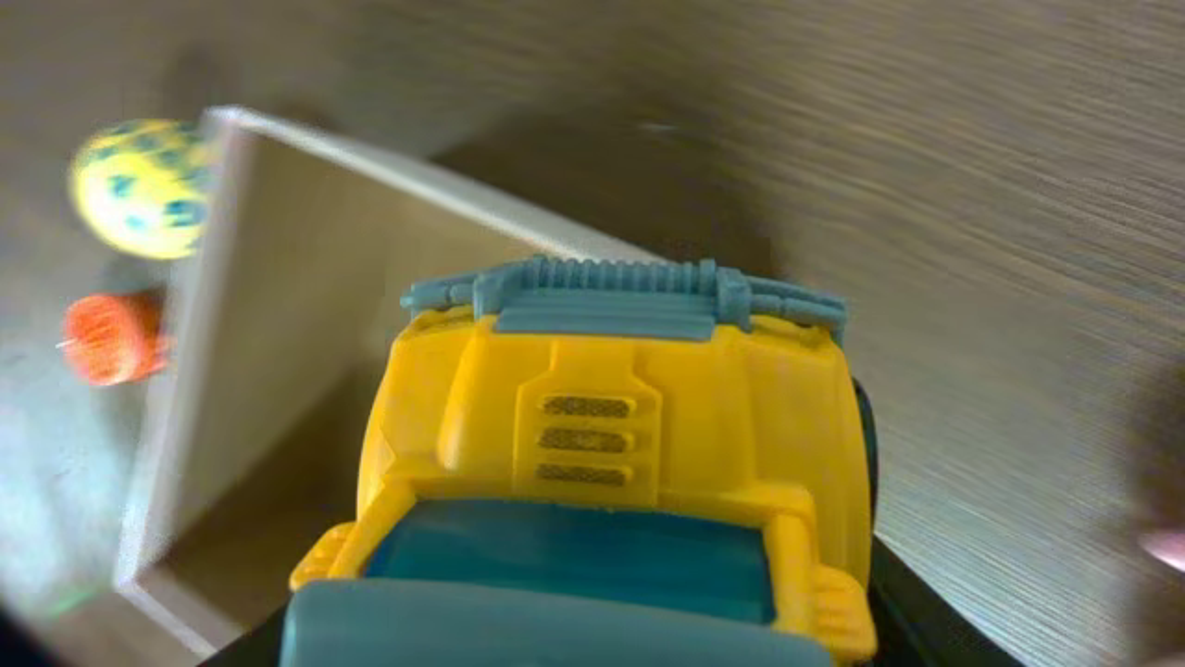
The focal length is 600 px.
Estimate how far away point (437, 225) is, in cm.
28.0
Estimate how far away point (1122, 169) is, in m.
0.195
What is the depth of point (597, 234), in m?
0.249
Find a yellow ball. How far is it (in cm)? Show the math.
Pixel: (141, 163)
Edge pixels: (139, 121), (139, 254)
Size in the image = 254 - 121 = 133 px
Actual size ≈ 6.2 cm
Distance = focal length * actual size / size in the image = 600 * 6.2 / 133 = 28.0 cm
